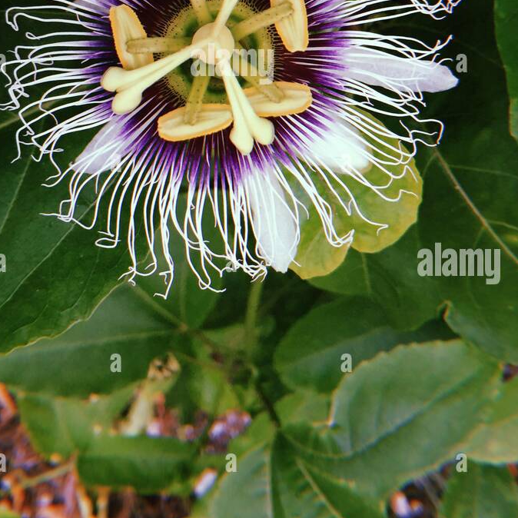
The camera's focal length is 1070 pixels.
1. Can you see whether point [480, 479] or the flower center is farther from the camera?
Point [480, 479]
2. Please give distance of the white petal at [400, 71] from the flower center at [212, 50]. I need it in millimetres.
Approximately 28 millimeters
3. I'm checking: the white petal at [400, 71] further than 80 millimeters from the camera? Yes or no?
Yes
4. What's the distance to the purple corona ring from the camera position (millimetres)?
Approximately 157 millimeters
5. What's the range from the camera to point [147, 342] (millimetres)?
Approximately 214 millimeters
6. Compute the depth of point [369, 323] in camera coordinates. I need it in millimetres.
Approximately 203 millimeters
